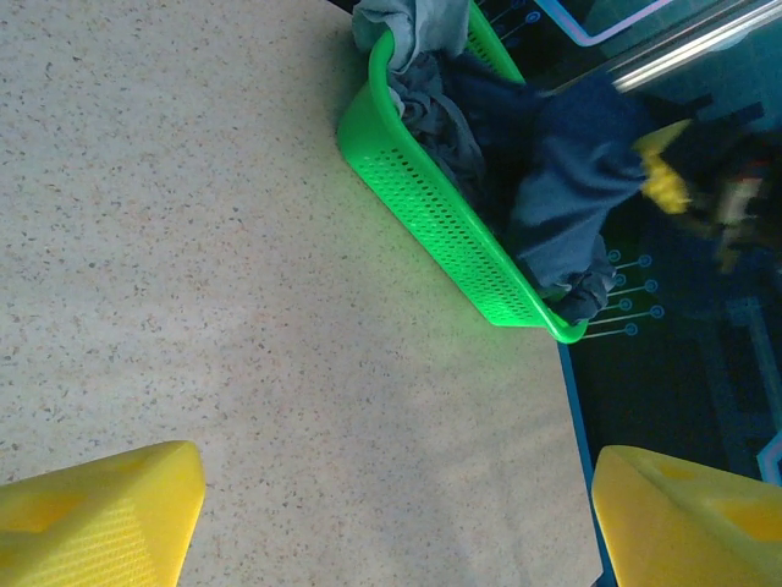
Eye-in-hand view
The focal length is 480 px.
| tool tip to the basket at (379,147) along axis | 0.35 metres. |
